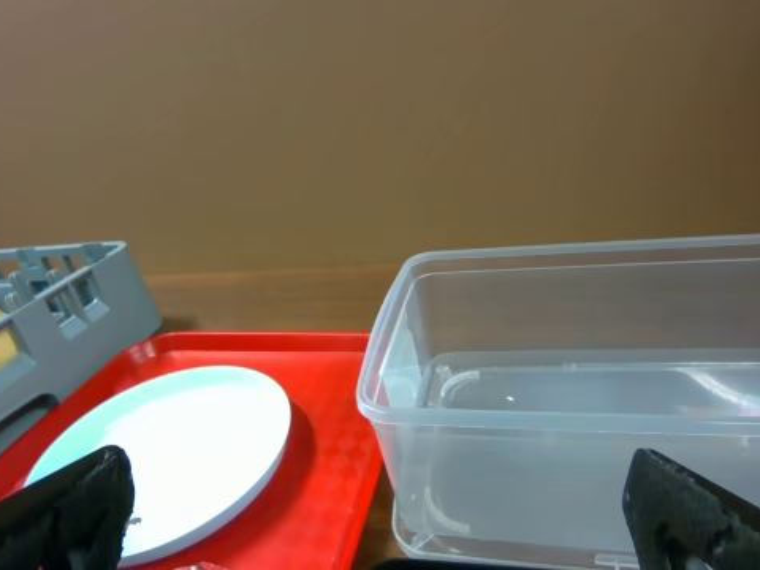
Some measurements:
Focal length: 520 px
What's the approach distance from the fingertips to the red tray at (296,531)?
0.141m along the approach axis.
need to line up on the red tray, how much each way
Jog 0.049m left and 0.187m down.
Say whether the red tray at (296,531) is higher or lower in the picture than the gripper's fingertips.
The red tray at (296,531) is lower in the picture.
